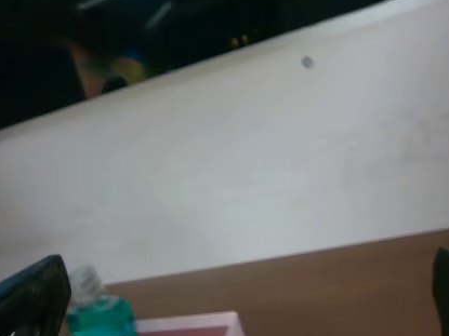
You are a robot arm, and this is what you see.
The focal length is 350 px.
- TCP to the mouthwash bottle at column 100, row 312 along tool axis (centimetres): 19.1
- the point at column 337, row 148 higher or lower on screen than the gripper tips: higher
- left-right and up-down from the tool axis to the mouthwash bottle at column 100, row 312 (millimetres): left by 147, then down by 247
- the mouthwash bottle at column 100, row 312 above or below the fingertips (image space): below
